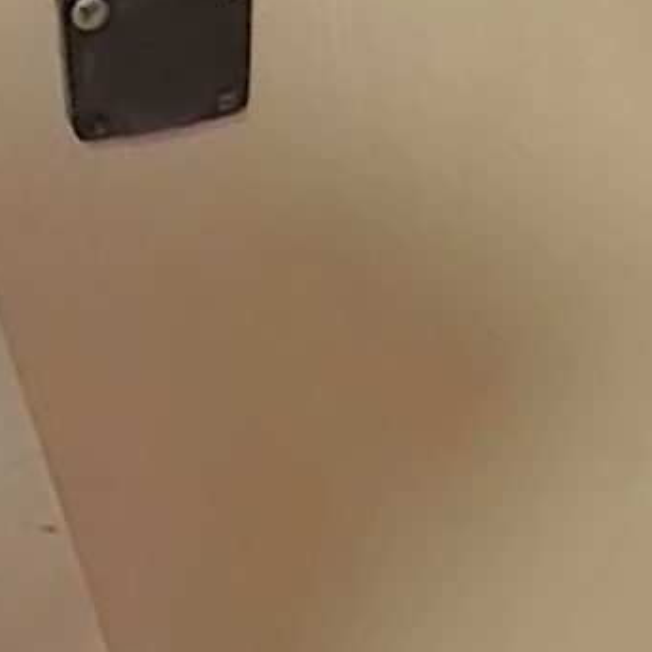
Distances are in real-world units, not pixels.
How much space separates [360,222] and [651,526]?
0.765ft

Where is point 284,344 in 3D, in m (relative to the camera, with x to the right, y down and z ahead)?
(-0.011, 0.005, 0.331)

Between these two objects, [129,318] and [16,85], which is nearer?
[16,85]

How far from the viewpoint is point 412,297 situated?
0.334 meters

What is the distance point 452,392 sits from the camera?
1.225 feet

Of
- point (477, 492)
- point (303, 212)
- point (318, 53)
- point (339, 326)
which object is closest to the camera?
point (318, 53)

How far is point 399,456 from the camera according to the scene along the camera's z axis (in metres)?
0.388

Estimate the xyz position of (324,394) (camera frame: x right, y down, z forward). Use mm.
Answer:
(-1, 18, 349)

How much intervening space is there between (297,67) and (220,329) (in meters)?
0.076

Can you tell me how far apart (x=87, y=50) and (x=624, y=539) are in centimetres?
32.5

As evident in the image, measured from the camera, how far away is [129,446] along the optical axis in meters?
0.336

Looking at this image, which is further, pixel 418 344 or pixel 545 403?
pixel 545 403

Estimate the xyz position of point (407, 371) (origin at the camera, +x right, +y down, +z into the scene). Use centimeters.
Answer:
(2.2, 1.2, 35.6)

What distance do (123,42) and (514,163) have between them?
11.1cm

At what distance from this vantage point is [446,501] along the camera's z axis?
0.420m

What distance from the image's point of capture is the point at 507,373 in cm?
37.8

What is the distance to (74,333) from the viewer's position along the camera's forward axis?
30.2 cm

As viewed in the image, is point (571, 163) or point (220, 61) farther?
point (571, 163)

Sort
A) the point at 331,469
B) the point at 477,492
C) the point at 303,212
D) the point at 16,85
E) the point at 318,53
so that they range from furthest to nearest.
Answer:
the point at 477,492
the point at 331,469
the point at 303,212
the point at 318,53
the point at 16,85

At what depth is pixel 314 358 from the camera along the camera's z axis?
0.338 meters

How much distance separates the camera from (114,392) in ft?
1.055

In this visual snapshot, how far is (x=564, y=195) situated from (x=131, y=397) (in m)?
0.118

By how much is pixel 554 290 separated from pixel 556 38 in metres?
0.086
